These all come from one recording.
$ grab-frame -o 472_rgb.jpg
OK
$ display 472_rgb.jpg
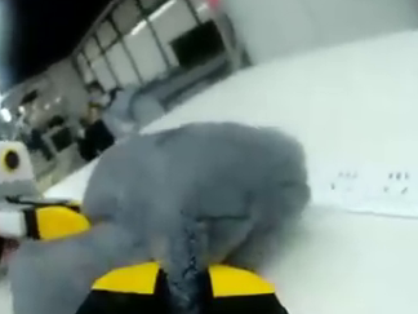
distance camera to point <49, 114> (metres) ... 4.2
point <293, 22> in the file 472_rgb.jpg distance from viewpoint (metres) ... 2.1
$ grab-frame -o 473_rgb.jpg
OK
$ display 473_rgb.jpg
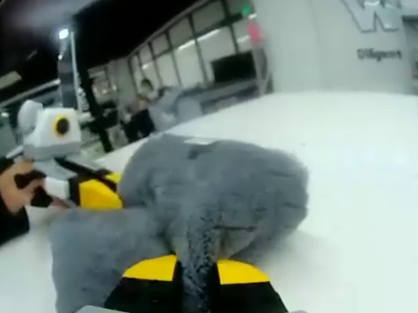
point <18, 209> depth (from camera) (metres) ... 0.2
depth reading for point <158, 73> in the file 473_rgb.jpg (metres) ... 5.2
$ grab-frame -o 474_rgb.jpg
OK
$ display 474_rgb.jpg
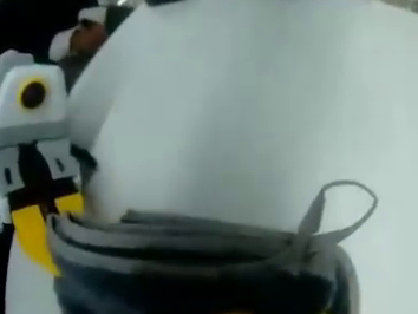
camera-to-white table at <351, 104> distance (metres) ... 0.2
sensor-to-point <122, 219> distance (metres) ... 0.2
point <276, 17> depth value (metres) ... 0.3
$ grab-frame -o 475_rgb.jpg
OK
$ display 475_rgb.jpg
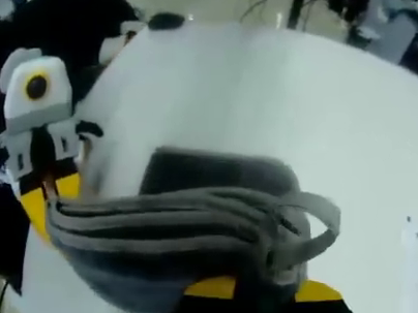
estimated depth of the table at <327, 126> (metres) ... 0.3
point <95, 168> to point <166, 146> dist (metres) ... 0.1
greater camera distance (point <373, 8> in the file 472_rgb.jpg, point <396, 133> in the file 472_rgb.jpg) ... point <373, 8> in the file 472_rgb.jpg
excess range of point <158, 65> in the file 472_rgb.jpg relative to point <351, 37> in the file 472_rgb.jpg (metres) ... 2.4
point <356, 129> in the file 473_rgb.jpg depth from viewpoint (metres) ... 0.4
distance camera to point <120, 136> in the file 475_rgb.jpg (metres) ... 0.3
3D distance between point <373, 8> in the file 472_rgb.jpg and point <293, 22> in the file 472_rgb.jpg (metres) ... 0.7
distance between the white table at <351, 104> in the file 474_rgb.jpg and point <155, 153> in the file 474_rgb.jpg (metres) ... 0.2
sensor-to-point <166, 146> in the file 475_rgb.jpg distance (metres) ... 0.3
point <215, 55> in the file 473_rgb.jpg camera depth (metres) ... 3.9
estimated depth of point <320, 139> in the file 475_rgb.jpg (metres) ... 0.3
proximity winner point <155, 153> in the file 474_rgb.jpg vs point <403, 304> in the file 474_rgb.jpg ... point <403, 304> in the file 474_rgb.jpg
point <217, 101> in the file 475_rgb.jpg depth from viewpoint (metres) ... 0.3
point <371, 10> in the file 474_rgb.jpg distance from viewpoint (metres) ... 0.3
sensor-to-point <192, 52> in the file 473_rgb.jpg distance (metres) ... 4.2
